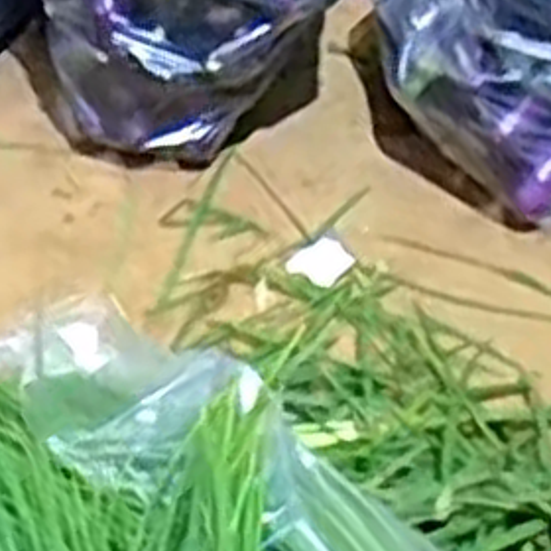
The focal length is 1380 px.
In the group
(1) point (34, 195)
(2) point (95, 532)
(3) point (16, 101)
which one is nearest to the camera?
(2) point (95, 532)

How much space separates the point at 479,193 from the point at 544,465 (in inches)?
13.51

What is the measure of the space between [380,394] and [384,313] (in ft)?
0.43

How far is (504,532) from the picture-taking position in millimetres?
1003

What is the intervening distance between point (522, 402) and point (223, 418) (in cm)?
50.1

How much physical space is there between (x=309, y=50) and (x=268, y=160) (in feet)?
0.68

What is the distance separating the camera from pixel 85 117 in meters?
1.31

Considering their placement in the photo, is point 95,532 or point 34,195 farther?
point 34,195

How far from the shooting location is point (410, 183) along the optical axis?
1335 millimetres

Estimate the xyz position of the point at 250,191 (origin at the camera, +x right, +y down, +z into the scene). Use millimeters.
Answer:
(-24, -80, 1328)

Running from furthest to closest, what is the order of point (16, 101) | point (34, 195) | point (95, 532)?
1. point (16, 101)
2. point (34, 195)
3. point (95, 532)

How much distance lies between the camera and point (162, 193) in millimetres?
1316

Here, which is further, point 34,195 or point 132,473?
point 34,195

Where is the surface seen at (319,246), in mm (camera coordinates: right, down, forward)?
(39, -26, 1259)

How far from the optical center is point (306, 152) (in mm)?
1376

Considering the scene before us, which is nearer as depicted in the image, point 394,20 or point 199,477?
point 199,477

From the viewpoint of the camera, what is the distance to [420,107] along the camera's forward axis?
1.31 m

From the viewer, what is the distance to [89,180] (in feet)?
4.29

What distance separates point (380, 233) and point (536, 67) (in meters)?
0.20

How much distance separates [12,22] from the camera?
137.7 cm

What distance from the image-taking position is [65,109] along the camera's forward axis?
1334 mm

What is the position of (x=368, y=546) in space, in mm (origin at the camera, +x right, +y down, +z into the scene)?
(47, 137, 704)

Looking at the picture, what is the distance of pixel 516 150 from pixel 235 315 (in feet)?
1.02
